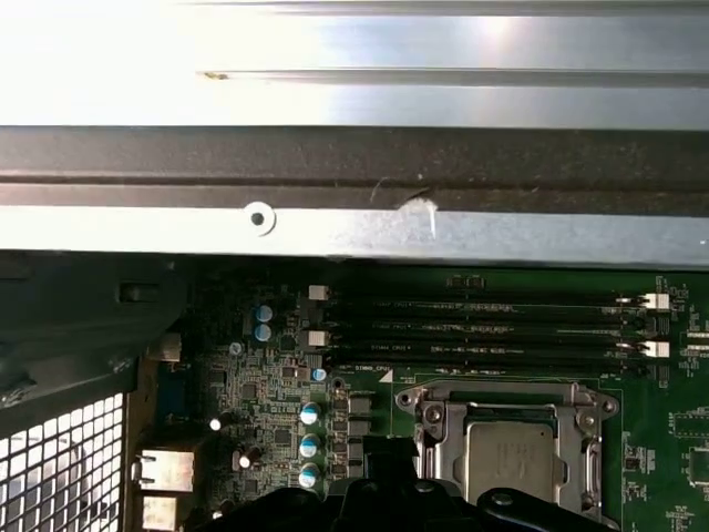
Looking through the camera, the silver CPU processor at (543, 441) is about 0.195 metres away.
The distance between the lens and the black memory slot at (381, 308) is 0.208 metres.
